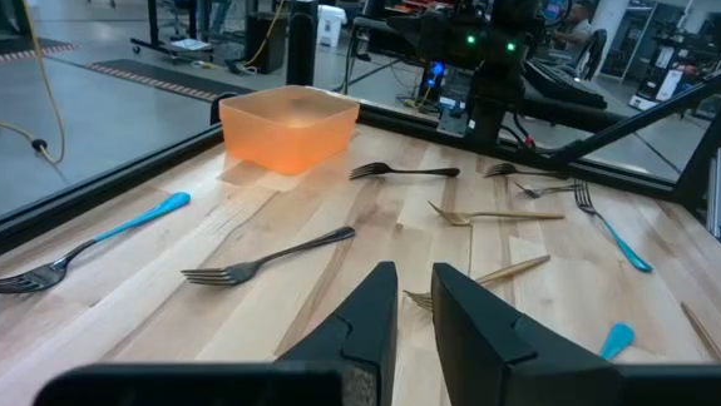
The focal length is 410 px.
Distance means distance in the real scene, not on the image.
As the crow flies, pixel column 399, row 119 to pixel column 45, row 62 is 391.2 cm.
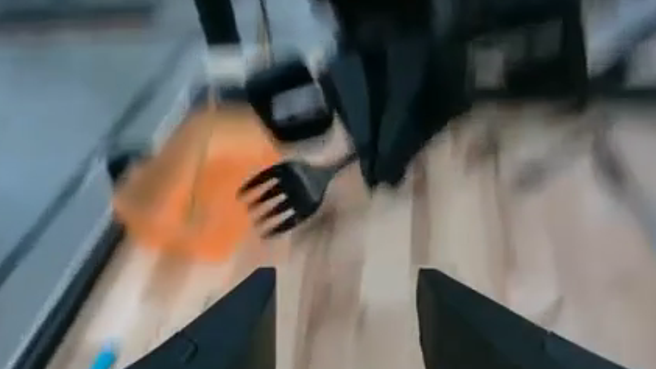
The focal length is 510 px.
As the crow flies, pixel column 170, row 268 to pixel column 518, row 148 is 42.5 cm.
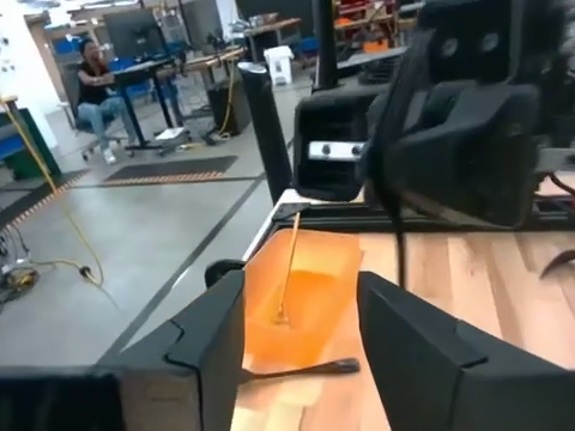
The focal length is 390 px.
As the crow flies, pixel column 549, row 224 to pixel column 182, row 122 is 455.4 cm.
